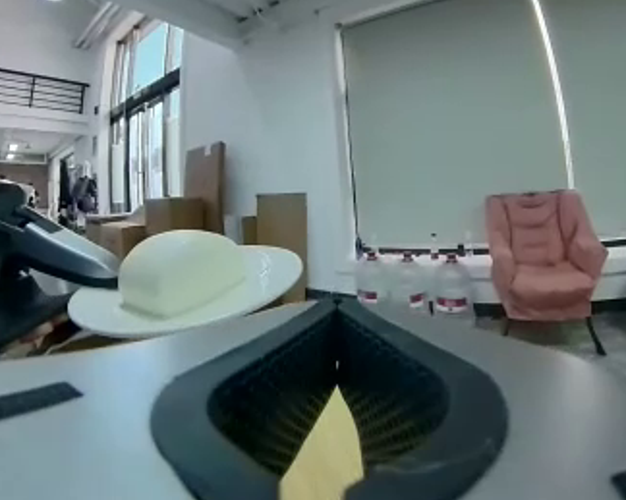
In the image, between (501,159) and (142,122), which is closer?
(501,159)

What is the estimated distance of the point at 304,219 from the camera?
8.395ft

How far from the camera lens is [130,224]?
8.610ft

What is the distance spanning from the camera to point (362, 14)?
1907mm

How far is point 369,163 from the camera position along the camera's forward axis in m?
2.269

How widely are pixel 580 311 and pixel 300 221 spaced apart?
2.105 m

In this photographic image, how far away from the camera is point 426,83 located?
1876 mm

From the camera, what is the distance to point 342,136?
2.287 m

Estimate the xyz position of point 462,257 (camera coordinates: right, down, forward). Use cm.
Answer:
(105.1, 9.3, 195.8)

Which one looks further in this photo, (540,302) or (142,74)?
(142,74)

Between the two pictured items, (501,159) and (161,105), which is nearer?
(501,159)

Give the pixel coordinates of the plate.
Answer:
[271, 271]

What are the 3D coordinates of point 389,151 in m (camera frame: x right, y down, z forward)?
(0.604, -0.762, 2.161)

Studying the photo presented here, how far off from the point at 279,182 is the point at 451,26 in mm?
2002

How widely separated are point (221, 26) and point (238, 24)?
26.0 cm

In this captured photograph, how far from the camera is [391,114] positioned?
2.083 m

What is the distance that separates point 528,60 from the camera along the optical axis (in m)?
1.431

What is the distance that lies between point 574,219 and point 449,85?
50.39 inches
